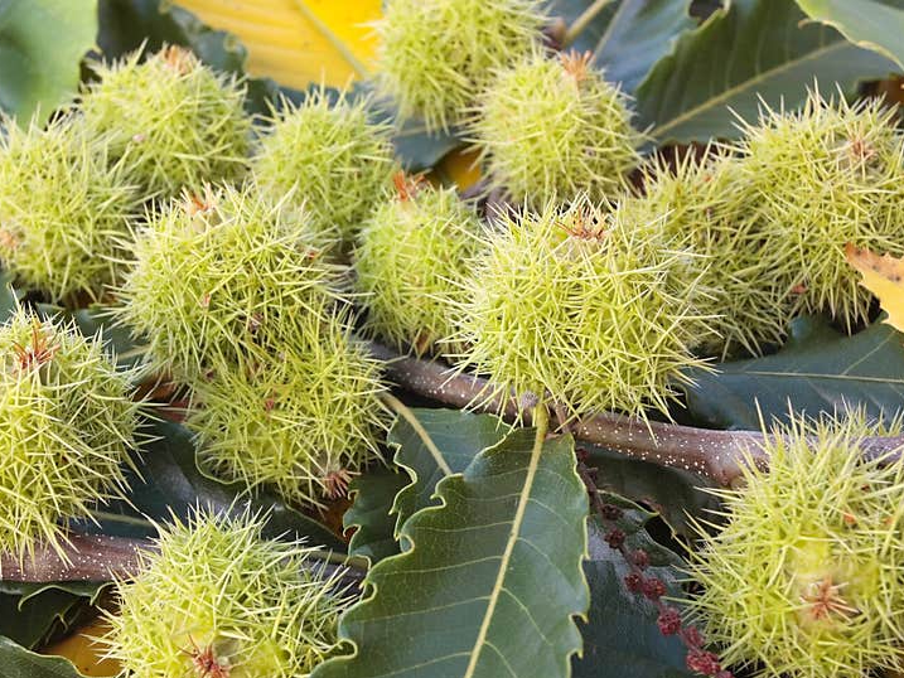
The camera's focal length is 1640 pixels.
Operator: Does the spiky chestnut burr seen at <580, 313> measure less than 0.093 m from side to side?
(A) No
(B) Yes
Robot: B
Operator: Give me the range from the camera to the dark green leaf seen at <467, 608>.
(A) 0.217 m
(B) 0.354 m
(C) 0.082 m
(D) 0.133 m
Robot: B
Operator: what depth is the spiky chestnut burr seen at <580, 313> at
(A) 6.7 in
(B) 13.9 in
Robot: B
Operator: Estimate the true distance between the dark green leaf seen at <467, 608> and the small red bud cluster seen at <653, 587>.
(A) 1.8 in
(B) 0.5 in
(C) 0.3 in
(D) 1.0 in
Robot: A
